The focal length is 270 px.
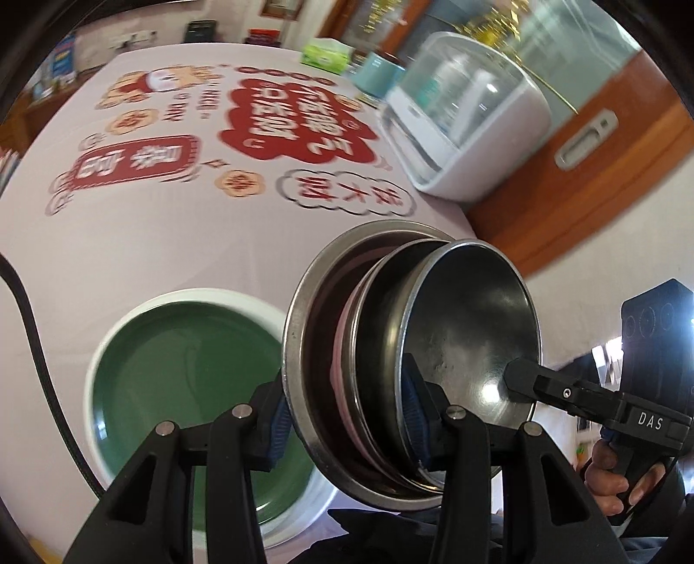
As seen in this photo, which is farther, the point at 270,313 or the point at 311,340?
the point at 270,313

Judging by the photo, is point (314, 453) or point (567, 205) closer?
point (314, 453)

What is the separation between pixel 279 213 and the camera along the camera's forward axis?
296mm

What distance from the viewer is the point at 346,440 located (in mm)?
95

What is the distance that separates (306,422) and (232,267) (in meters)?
0.199

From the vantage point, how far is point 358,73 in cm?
56.2

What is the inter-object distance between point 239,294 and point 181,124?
31.9 centimetres

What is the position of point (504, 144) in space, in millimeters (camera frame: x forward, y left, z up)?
(309, -245, 232)

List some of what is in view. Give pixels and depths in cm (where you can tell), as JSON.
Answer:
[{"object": "black cable", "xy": [31, 330]}, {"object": "white domed appliance", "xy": [460, 117], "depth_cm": 31.4}, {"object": "teal cup", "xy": [378, 72], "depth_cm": 52.8}, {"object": "green plate", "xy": [182, 391], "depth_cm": 17.3}, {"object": "green box", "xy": [325, 54]}]

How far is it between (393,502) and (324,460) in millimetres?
36

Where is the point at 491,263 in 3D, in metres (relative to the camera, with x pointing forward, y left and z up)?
(0.126, -0.077, 0.016)

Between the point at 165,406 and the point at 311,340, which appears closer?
the point at 311,340

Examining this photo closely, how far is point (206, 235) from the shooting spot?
246 mm

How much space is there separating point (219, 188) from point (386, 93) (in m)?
0.603

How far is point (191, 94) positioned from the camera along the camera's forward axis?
33.1 cm

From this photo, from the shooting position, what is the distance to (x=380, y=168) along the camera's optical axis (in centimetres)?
42.1

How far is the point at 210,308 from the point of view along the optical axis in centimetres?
20.2

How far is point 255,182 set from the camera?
30.0 centimetres
